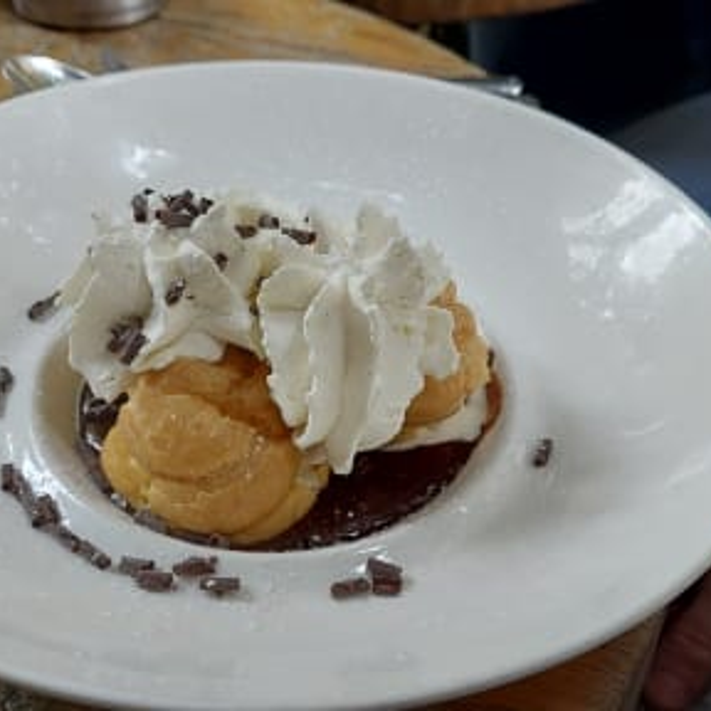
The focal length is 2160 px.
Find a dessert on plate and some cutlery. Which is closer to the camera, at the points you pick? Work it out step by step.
Dessert on plate: at (272, 369), depth ≈ 56.5 cm
Cutlery: at (112, 60), depth ≈ 74.3 cm
Comparison: 56.5 < 74.3
Closer to the camera: dessert on plate
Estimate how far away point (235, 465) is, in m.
0.556
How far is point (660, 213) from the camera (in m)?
0.633
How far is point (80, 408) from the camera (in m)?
0.605
